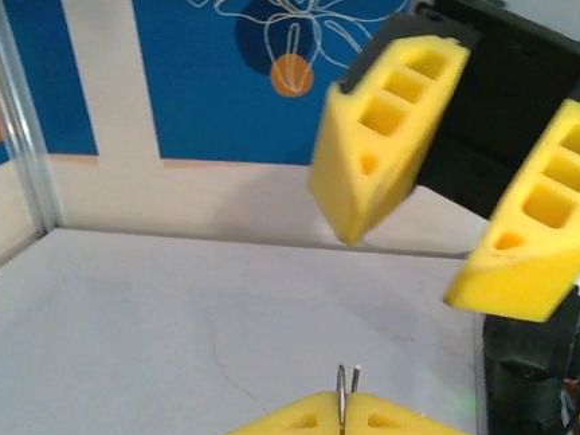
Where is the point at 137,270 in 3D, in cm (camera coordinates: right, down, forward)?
(-22.6, 7.9, 80.8)

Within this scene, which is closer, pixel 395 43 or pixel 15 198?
pixel 395 43

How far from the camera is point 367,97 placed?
136mm

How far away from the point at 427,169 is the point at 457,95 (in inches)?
1.17

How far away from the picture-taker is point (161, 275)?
31.12 inches

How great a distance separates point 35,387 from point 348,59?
549mm

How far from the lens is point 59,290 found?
2.546 ft

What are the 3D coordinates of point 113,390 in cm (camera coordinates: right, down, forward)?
(-19.0, 18.7, 58.5)

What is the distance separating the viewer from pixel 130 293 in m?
0.753

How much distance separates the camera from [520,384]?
446 millimetres

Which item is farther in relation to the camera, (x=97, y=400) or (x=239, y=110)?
(x=239, y=110)

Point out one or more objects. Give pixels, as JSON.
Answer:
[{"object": "keyring", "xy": [341, 392]}]

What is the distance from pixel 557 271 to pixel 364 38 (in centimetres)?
62.9

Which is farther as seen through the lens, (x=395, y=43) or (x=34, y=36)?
(x=34, y=36)

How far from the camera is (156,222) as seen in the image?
3.043 ft

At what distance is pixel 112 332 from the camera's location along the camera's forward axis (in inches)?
26.71

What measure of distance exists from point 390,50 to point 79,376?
58.0 centimetres

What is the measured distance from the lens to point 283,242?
87.1 cm
